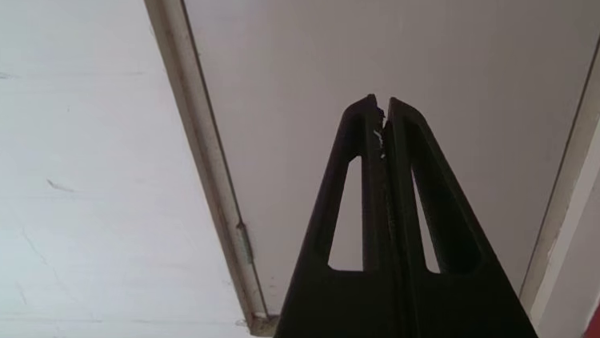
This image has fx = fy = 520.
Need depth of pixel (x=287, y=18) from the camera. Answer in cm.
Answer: 61.7 cm.
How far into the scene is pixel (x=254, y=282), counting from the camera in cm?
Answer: 100.3 cm.
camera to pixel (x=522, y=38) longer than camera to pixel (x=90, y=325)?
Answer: Nope.
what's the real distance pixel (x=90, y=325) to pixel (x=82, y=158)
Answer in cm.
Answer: 48.1 cm.
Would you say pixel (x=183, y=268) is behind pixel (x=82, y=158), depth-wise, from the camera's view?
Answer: Yep.
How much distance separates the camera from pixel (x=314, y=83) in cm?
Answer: 67.8 cm.
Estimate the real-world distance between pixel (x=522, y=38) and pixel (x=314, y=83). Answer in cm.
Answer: 26.6 cm.
